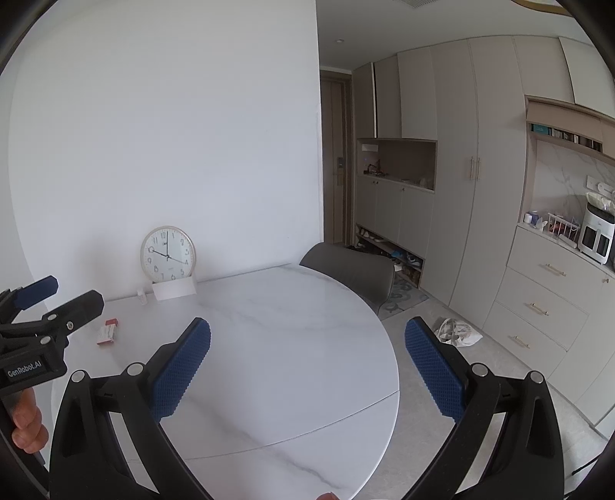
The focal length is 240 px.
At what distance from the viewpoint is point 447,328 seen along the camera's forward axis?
5.098 ft

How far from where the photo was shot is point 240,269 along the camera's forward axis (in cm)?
106.8

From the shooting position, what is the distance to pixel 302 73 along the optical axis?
2.651ft

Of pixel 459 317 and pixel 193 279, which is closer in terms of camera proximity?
pixel 193 279

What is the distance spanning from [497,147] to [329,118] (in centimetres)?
202.8

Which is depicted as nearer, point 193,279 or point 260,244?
point 193,279

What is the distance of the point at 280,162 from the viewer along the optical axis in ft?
3.108

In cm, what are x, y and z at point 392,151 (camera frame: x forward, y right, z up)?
(238.9, 97.0, 114.2)

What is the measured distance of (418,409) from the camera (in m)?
1.042

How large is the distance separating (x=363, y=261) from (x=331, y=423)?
70.0cm

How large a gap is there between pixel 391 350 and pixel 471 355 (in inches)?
49.43

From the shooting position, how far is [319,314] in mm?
796

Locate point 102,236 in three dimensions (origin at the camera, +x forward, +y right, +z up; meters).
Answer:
(0.734, -0.874, 0.070)

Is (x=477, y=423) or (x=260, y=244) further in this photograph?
(x=260, y=244)

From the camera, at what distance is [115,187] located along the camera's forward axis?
695 millimetres

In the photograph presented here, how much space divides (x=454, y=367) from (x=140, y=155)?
1.029 metres

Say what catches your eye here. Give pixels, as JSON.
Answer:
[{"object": "wire rack", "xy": [561, 225]}, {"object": "drawers", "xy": [546, 292]}]

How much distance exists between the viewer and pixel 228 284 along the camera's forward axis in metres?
0.988
